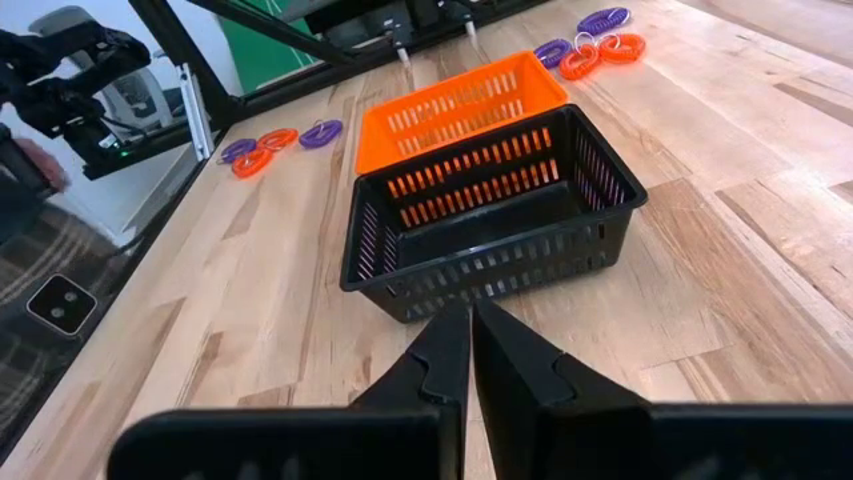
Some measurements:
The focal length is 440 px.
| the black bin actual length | 153 millimeters |
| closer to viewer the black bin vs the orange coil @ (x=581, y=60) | the black bin |
